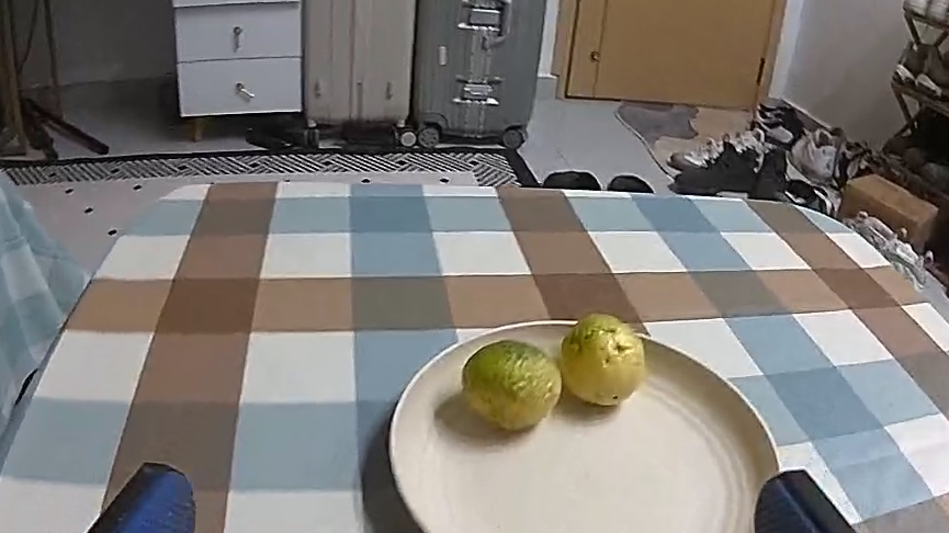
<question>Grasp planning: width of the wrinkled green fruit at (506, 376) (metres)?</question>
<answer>0.049 metres</answer>
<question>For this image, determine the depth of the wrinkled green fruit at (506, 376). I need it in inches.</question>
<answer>13.0 inches</answer>
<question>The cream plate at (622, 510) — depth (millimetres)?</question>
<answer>315 millimetres</answer>
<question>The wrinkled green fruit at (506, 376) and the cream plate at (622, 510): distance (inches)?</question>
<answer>3.5 inches</answer>
